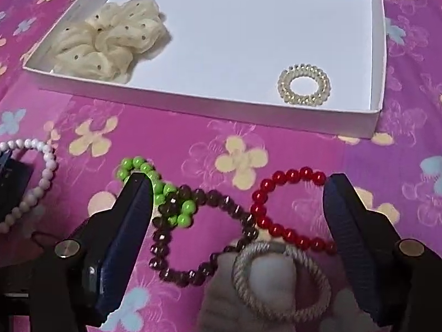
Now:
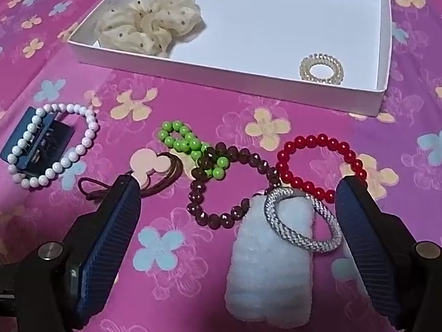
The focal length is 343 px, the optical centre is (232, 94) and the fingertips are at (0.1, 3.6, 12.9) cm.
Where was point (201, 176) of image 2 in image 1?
[163, 225]
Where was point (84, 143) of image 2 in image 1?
[42, 185]
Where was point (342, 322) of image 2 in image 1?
out of view
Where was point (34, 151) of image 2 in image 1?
out of view
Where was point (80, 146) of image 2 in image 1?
[38, 188]
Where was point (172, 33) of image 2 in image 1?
[132, 51]
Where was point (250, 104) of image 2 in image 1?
[221, 132]
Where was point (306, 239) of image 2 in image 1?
[288, 308]
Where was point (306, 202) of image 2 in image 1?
[286, 259]
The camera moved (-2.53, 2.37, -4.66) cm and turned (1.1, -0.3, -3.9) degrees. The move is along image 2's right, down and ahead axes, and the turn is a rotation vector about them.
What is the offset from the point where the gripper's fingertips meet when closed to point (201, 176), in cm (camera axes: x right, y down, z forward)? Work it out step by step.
In image 1: (163, 225)
Lens distortion: too large to triangulate
Depth by eye ≈ 24.7 cm
Right of the camera ≈ -2.3 cm
Down from the camera ≈ 6.1 cm
From the fingertips = (right, down, depth) − fingertips = (-2.3, 6.1, 24.7) − (0.1, 3.6, 12.9) = (-2.4, 2.5, 11.8) cm
Between the fingers? no
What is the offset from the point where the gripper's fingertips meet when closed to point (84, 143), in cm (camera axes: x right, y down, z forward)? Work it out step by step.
In image 1: (42, 185)
Lens distortion: too large to triangulate
Depth by eye ≈ 28.7 cm
Right of the camera ≈ -13.4 cm
Down from the camera ≈ 4.5 cm
From the fingertips = (right, down, depth) − fingertips = (-13.4, 4.5, 28.7) − (0.1, 3.6, 12.9) = (-13.5, 0.9, 15.8) cm
Between the fingers? no
